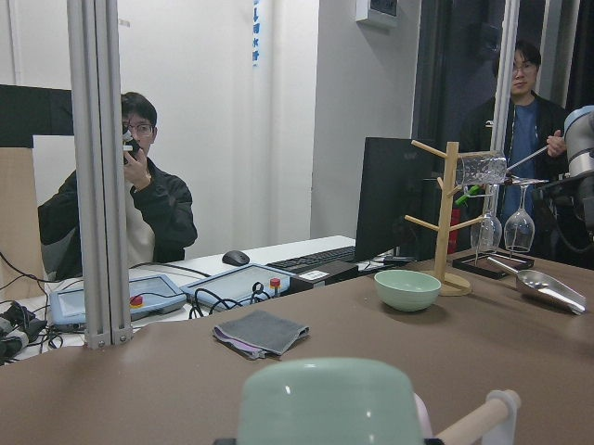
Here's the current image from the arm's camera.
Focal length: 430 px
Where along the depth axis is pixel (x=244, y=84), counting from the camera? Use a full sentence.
The estimated depth of pixel (x=244, y=84) from the camera is 2.76 m.

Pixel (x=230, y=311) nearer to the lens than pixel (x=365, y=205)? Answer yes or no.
Yes

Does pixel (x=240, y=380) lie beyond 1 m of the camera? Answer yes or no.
No

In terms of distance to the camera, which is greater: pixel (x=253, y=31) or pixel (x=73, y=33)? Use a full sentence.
Comparing pixel (x=253, y=31) with pixel (x=73, y=33), the object at greater depth is pixel (x=253, y=31).

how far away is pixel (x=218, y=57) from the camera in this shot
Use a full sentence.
Along the camera's viewing axis, pixel (x=218, y=57) is 2.71 m out.

